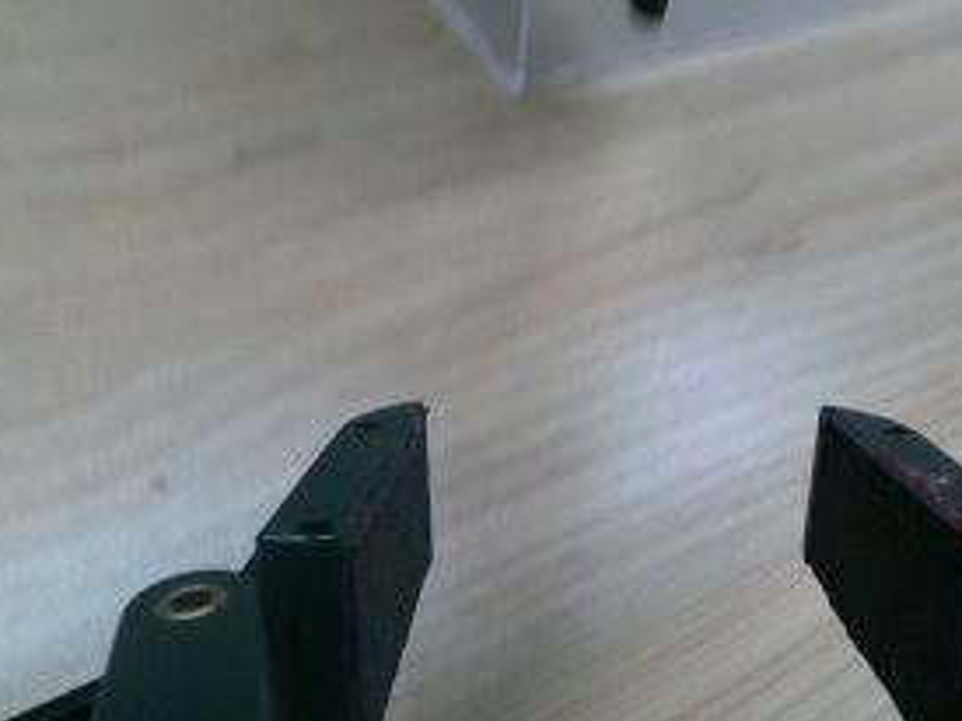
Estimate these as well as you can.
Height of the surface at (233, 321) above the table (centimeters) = 0.0
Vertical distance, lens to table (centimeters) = 13.6
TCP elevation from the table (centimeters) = 3.7
